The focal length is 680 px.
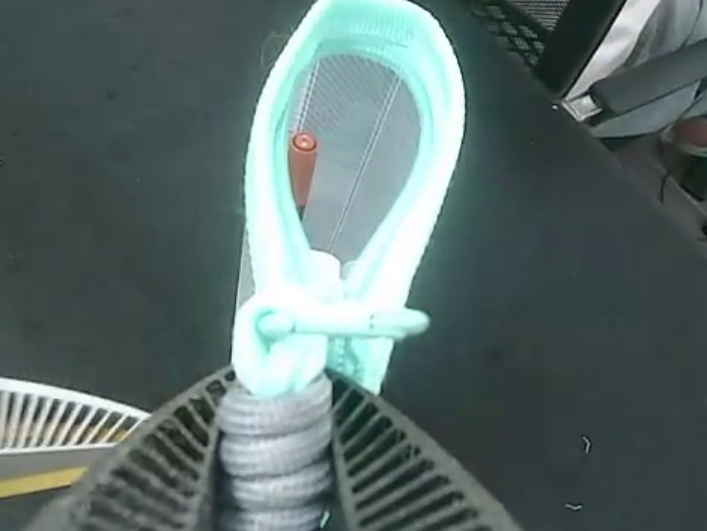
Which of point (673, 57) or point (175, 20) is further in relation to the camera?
point (673, 57)

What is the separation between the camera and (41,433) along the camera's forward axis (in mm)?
162

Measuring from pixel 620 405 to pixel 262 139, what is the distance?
1.105ft

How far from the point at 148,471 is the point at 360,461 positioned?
0.103ft

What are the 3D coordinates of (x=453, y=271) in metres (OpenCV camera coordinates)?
(0.060, 0.004, 0.411)

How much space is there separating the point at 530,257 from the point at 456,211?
5.4 cm

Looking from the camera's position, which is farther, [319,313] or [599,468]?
[599,468]

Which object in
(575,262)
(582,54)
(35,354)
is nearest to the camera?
(35,354)

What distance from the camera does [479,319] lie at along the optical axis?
0.400m

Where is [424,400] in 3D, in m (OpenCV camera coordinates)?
(0.039, 0.073, 0.369)

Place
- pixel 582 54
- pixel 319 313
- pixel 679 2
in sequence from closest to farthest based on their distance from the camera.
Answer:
pixel 319 313
pixel 582 54
pixel 679 2

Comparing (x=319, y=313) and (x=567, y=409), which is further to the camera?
(x=567, y=409)

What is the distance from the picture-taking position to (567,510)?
0.363 m

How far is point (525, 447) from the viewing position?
0.372m

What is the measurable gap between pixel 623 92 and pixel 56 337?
644 millimetres

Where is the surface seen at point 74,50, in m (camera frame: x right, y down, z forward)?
(-0.169, -0.130, 0.413)

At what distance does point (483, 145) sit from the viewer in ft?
1.507

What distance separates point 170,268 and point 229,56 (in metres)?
0.157

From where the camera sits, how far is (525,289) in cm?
41.7

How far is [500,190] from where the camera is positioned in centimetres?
44.6

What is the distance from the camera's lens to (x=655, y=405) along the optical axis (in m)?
0.404

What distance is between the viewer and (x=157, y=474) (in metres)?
0.098

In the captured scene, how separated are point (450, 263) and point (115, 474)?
0.332 m
